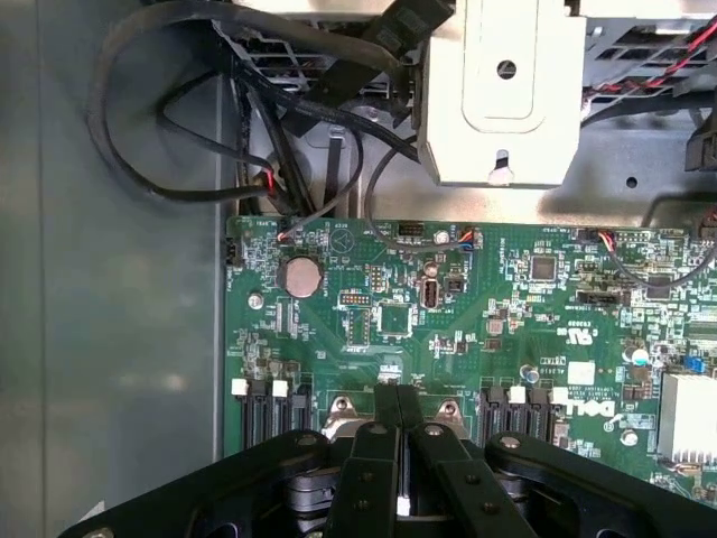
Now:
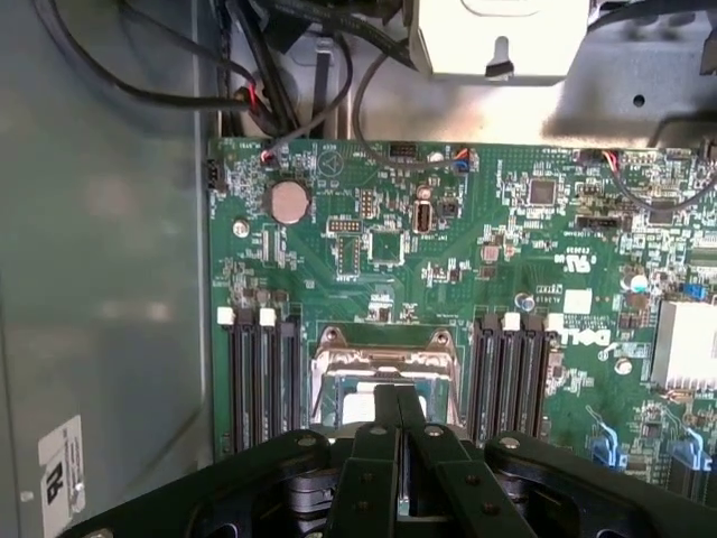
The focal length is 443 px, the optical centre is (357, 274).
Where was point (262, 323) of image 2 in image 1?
[275, 394]
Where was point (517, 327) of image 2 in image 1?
[522, 400]
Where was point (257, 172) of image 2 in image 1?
[272, 247]
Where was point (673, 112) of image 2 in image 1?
[665, 192]
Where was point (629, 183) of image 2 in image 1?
[626, 260]
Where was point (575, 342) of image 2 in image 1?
[580, 413]
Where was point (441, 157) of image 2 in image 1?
[447, 236]
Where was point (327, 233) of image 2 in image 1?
[338, 306]
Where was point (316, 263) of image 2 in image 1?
[327, 335]
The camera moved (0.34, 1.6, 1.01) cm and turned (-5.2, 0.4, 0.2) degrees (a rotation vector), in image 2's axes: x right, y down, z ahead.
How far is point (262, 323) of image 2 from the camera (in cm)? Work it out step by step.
Match in image 1: (275, 394)
Lens distortion: small
Without the rotation = (275, 394) rotated by (5.2, -0.4, -0.2) degrees = (274, 352)
Disparity in y = 352 − 323 = 29 px
Pixels from centre = 352 − 274 = 78 px
Depth = (focal length × move down − pixels from centre × move ahead) ÷ disparity = (443 × 1.6 − 78 × 1.01) ÷ 29 = (708.8 − 78.78) ÷ 29 = 630.02 ÷ 29 = 21.7 cm
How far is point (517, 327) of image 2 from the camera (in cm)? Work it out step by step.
Match in image 1: (522, 400)
Lens distortion: small
Without the rotation = (522, 400) rotated by (5.2, -0.4, -0.2) degrees = (515, 357)
Disparity in y = 357 − 327 = 30 px
Pixels from centre = 357 − 274 = 83 px
Depth = (focal length × move down − pixels from centre × move ahead) ÷ disparity = (443 × 1.6 − 83 × 1.01) ÷ 30 = (708.8 − 83.83) ÷ 30 = 624.97 ÷ 30 = 20.8 cm
